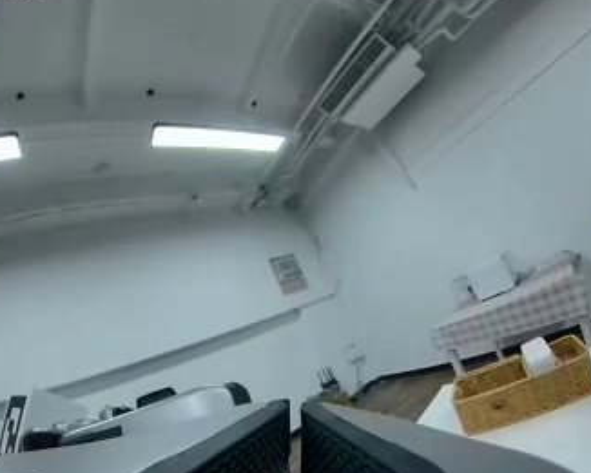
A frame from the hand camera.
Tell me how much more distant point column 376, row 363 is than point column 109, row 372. around 1.35 m
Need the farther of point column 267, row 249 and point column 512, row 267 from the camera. point column 267, row 249
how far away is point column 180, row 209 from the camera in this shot around 3.25 m
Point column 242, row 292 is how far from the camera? around 3.14 m
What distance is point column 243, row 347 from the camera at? around 2.87 m
